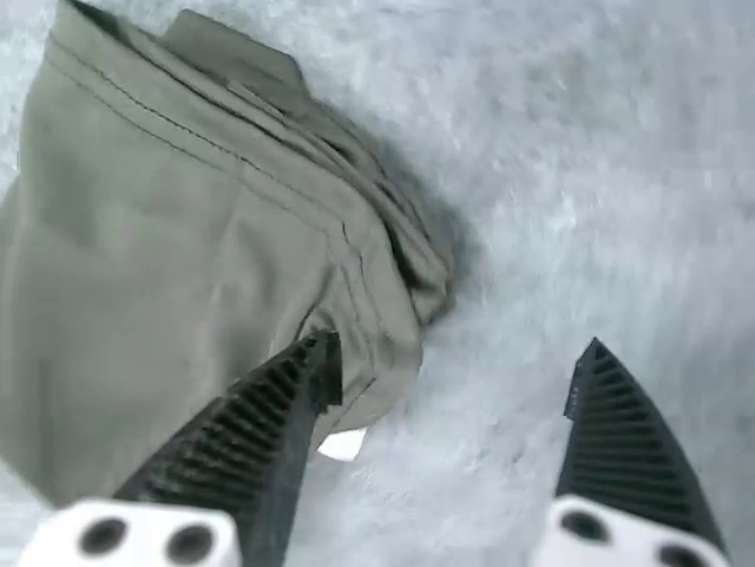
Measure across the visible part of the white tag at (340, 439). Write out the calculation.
Actual size ≈ 1.3 cm
Opposite edges: (328, 435), (360, 447)
Apparent size = √((360 - 328)² + (447 - 435)²) = 34 px
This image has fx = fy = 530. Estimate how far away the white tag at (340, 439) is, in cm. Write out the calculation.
Depth = focal length × actual size / apparent size = 530 × 1.3 / 34 = 20.3 cm
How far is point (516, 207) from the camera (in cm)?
17.6
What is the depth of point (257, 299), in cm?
19.5
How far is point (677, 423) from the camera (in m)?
0.195
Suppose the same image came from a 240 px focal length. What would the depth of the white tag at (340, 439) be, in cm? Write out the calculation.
Depth = focal length × actual size / apparent size = 240 × 1.3 / 34 = 9.2 cm
